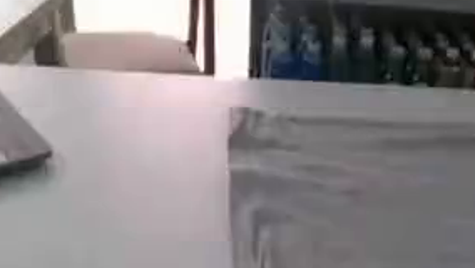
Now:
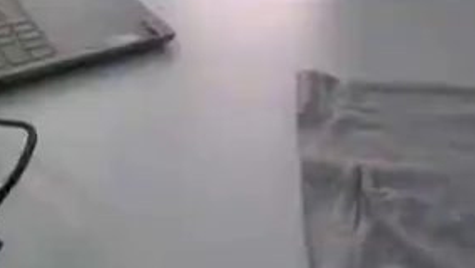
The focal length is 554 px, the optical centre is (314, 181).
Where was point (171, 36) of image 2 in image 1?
[47, 154]
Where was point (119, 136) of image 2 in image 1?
out of view
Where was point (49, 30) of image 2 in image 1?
out of view
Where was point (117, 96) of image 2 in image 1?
out of view
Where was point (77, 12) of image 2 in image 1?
out of view
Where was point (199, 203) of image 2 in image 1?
out of view
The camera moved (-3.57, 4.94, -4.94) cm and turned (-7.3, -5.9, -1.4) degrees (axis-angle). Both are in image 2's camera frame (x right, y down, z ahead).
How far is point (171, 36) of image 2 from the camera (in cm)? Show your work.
Same point in image 1: (47, 154)
Lens distortion: small
Without the rotation = (47, 154) rotated by (7.3, 5.9, 1.4) degrees = (112, 79)
Shift in x = 112 - 171 = -59 px
Pixels from centre = 112 - 314 = -202 px
Depth = (focal length * move right - pixels from centre * move ahead) / shift = (554 * (-3.57) - (-202) * (-4.94)) / (-59) = (-1977.78 - 997.88) / (-59) = -2975.66 / (-59) = 50.4 cm
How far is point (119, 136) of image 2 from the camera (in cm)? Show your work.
Same point in image 1: out of view, so can't triangulate
Depth ≈ 40.6 cm
